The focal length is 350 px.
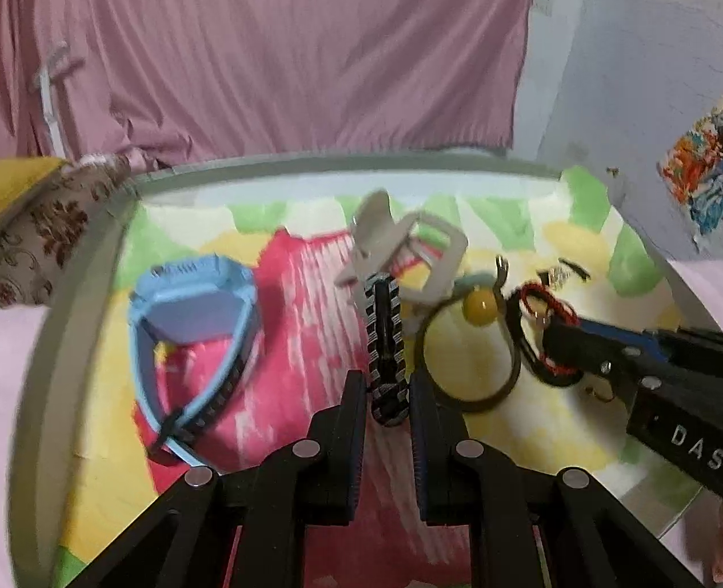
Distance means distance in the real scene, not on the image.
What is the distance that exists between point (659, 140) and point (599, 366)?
1.014m

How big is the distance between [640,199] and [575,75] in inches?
20.27

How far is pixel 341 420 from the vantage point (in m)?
0.086

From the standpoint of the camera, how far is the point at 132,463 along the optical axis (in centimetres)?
10.4

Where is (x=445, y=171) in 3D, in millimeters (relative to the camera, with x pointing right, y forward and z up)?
(62, 246, 92)

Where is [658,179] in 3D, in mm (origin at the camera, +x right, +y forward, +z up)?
(825, 680, 322)

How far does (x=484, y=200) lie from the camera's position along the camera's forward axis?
25.6 cm

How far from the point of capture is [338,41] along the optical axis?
2.636ft

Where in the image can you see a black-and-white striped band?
(384, 341)

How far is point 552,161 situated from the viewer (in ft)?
3.735

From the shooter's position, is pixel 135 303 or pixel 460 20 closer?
pixel 135 303

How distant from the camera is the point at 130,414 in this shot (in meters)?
0.119

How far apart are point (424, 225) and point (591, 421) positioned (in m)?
0.128

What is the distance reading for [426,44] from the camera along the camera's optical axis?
0.834m

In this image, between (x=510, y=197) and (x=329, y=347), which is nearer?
(x=329, y=347)

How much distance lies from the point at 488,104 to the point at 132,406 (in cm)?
122.6

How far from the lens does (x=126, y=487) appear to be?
97mm
